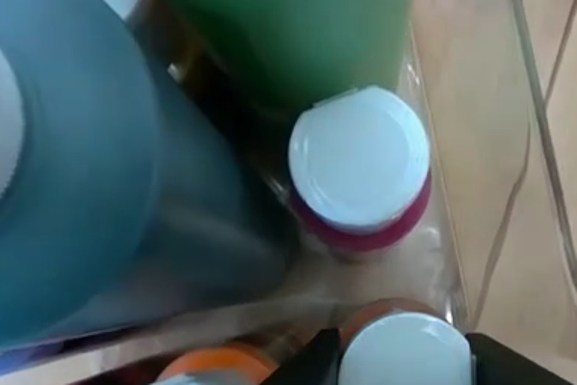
Q1. Suppose the photo fades out column by column, beginning on the left. Is the paint bottle at x=76, y=219 gone before the middle of the picture?
A1. yes

Q2. Does reaching the white cap at x=359, y=140 with the camera take a longer move than reaching the paint bottle at x=76, y=219?
A2. yes

Q3. With x set to the paint bottle at x=76, y=219's center column, would img[:, :x] contain the white cap at x=359, y=140's center?
A3. no

Q4. When painting this scene from back to front, would the paint bottle at x=76, y=219 be painted after the white cap at x=359, y=140?
A4. yes

